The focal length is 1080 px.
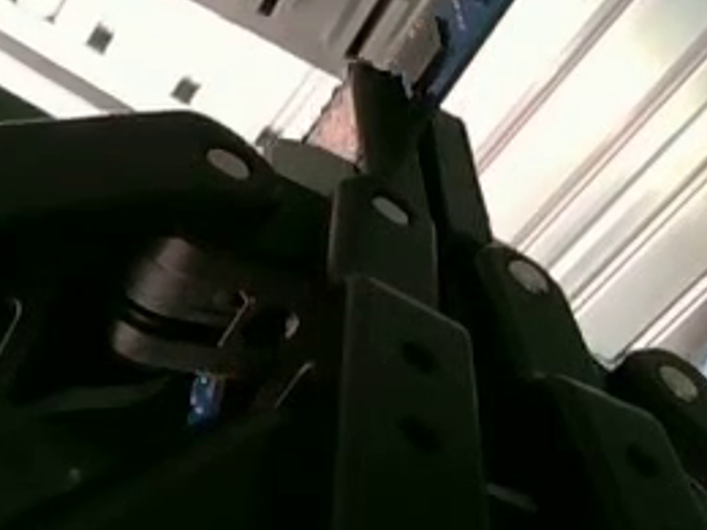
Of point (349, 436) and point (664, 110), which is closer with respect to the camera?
point (349, 436)

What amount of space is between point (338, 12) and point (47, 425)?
13.01 inches

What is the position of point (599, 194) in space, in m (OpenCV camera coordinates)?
(0.104, -0.030, 0.461)

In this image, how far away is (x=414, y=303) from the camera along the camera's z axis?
0.348 feet

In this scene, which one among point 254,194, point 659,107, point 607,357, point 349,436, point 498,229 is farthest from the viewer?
point 607,357

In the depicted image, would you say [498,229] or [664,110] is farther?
[498,229]

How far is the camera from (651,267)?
0.481 meters

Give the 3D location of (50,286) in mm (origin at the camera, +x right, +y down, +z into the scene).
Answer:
(-29, 2, 102)

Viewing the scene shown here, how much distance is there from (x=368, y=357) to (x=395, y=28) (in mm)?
310

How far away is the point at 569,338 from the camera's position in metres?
0.126

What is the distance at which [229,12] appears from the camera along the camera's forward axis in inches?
16.26

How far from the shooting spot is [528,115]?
1.448 ft

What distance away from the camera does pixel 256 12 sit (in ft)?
1.352

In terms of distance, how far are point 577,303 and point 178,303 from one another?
1.312 feet

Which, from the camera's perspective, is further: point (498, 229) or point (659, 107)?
point (498, 229)

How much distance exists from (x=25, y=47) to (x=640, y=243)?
274 millimetres

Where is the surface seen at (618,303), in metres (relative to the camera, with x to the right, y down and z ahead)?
(0.119, 0.017, 0.492)

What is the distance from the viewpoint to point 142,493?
78mm

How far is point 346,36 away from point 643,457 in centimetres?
31.1

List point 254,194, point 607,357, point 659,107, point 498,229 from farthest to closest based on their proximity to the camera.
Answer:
point 607,357 > point 498,229 > point 659,107 > point 254,194

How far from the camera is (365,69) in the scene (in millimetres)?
169

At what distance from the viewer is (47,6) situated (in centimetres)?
42.0
